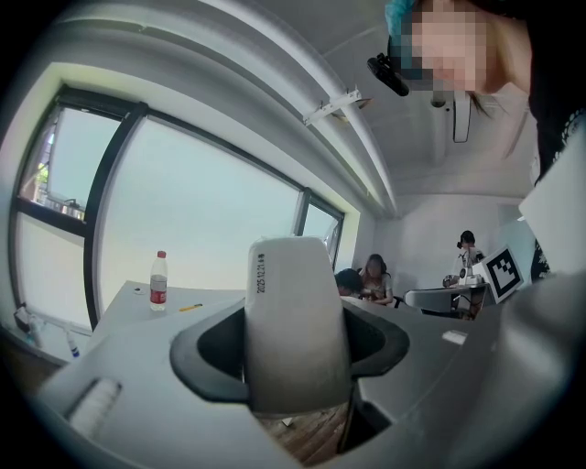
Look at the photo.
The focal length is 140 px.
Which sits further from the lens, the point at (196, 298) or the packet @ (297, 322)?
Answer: the point at (196, 298)
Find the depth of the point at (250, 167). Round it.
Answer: 1.2 metres
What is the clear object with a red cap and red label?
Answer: A plastic drink bottle
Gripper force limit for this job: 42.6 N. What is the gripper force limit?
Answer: 42.6 N
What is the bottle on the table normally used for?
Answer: It is used to hold a drink.
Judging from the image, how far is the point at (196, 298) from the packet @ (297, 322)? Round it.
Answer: 0.7 metres
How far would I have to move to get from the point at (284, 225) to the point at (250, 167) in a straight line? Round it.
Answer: 0.7 metres
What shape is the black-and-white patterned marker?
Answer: Square
